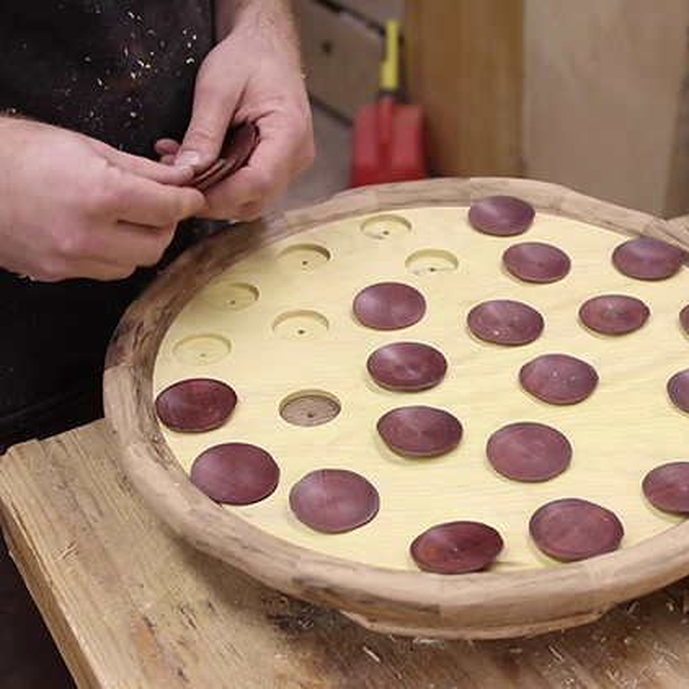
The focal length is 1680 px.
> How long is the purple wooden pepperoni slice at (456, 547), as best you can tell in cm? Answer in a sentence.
I'd put the purple wooden pepperoni slice at (456, 547) at 5.0 cm.
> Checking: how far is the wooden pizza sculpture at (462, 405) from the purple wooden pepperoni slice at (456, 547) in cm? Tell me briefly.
About 14.0 cm.
